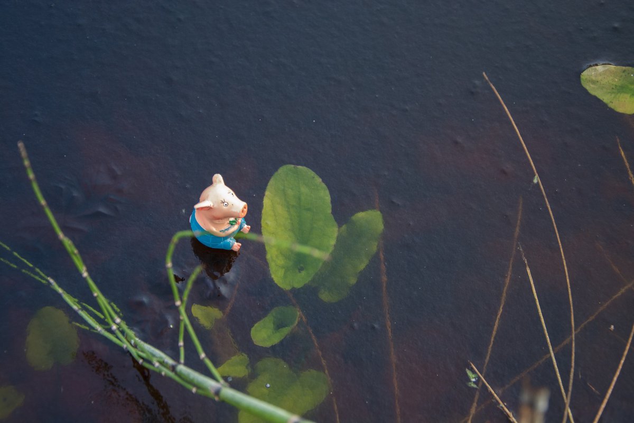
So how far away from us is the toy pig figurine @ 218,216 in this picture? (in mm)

681

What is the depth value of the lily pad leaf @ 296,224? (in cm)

72.6

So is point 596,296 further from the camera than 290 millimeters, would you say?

Yes

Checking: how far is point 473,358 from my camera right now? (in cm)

68.4

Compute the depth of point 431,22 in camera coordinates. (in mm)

823

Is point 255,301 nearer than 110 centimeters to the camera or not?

Yes

